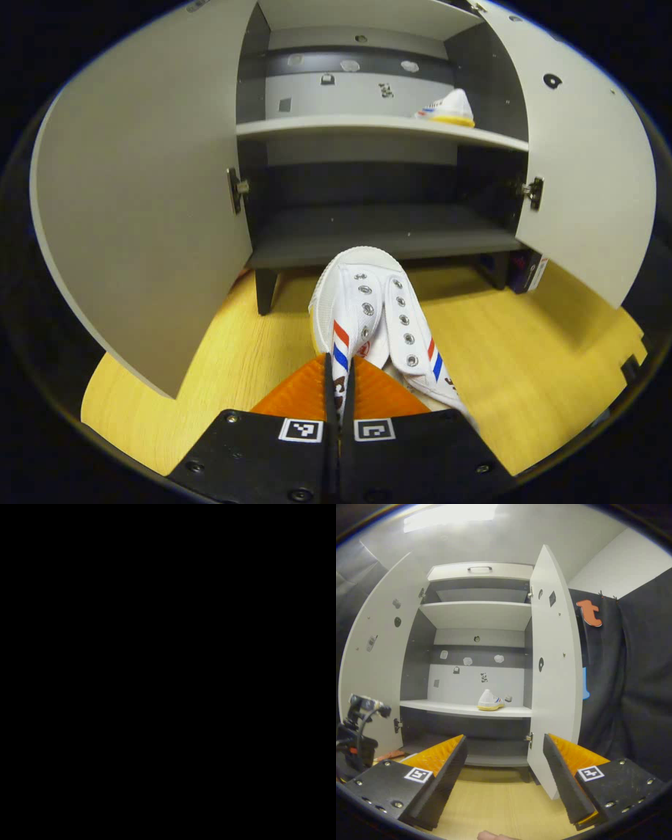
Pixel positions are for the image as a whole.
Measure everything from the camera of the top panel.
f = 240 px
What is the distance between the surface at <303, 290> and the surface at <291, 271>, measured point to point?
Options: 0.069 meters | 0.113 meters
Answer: 0.069 meters
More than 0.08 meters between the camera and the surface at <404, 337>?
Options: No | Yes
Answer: Yes
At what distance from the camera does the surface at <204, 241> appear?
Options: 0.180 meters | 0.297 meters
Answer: 0.180 meters
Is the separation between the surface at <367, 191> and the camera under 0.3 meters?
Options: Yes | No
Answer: No
